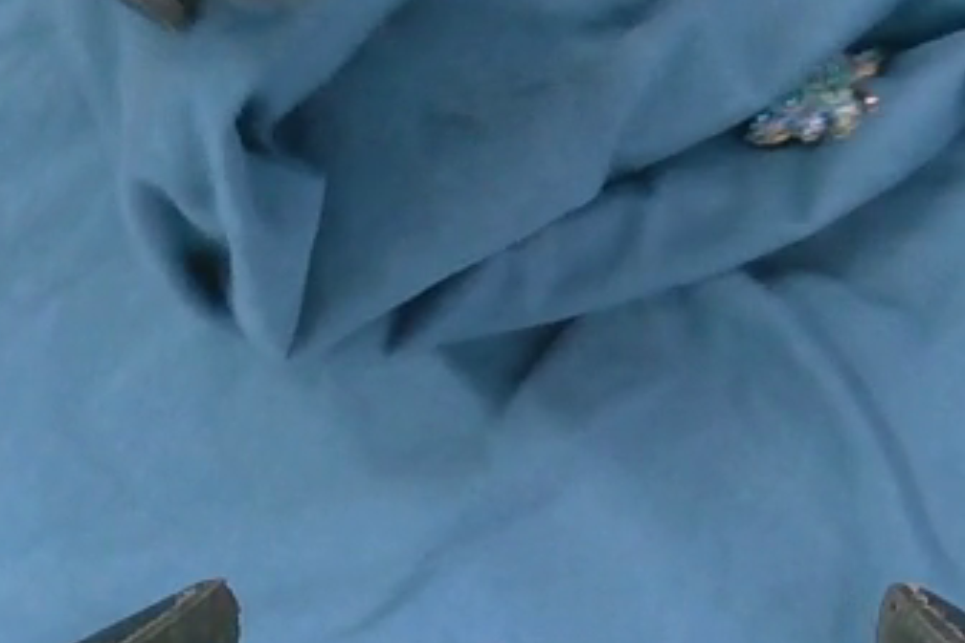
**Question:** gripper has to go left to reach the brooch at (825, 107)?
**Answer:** No

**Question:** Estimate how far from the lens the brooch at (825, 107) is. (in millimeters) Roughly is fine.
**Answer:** About 283mm

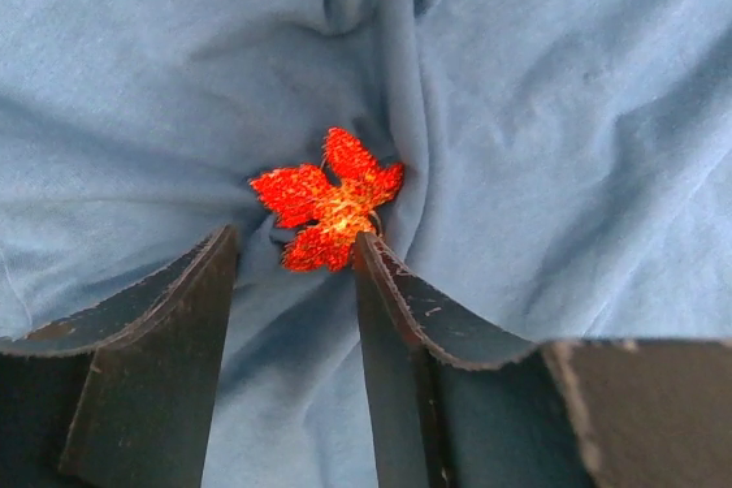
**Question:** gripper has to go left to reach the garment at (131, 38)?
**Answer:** Yes

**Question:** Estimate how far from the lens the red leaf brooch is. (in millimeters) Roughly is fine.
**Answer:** About 149mm

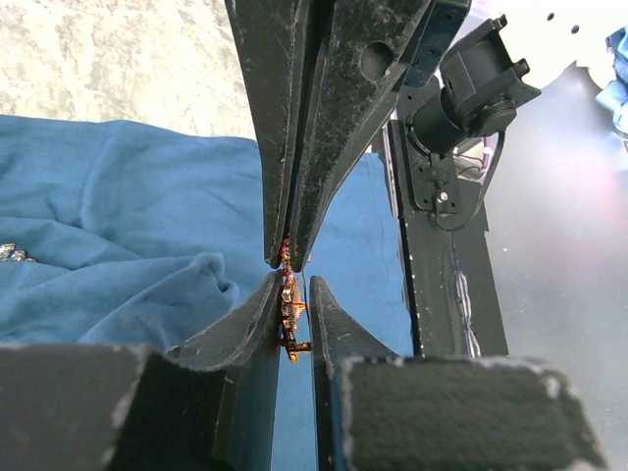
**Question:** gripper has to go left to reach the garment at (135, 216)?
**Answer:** Yes

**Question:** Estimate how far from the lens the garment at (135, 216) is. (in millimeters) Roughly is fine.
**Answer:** About 314mm

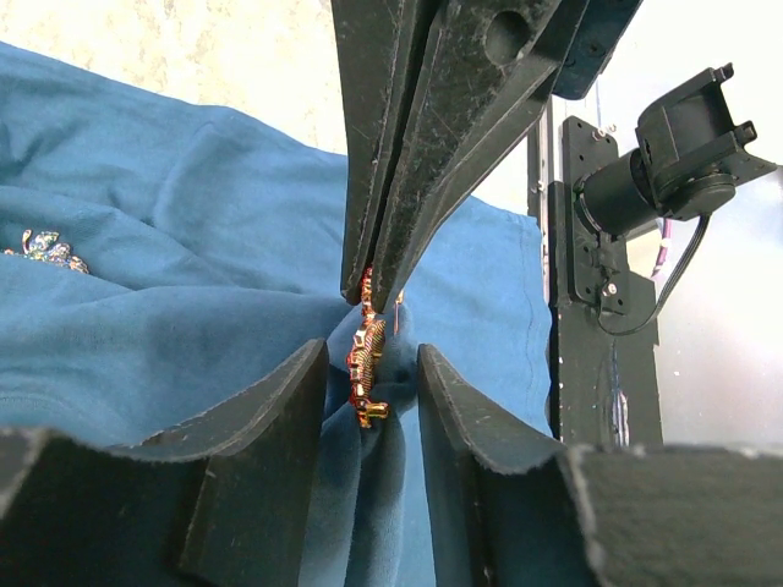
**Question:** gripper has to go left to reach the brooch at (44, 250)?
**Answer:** Yes

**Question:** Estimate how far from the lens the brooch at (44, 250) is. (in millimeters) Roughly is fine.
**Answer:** About 228mm

